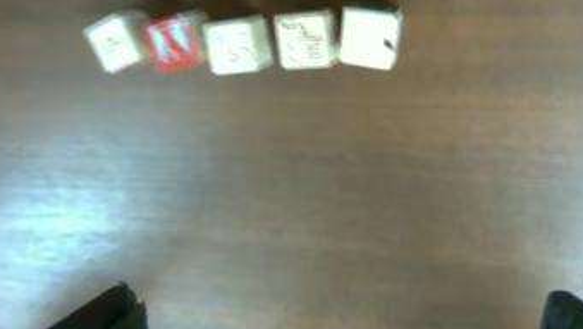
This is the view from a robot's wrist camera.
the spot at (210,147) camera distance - 40.5 centimetres
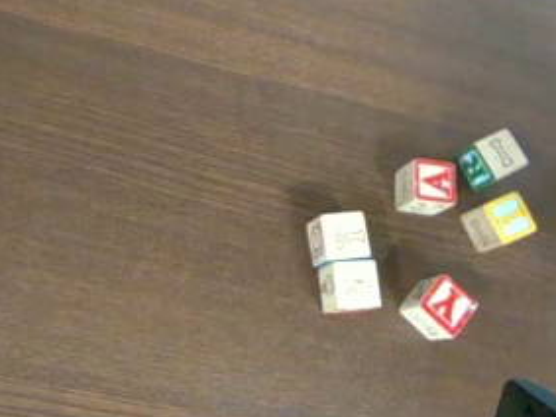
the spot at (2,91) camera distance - 42.0 centimetres
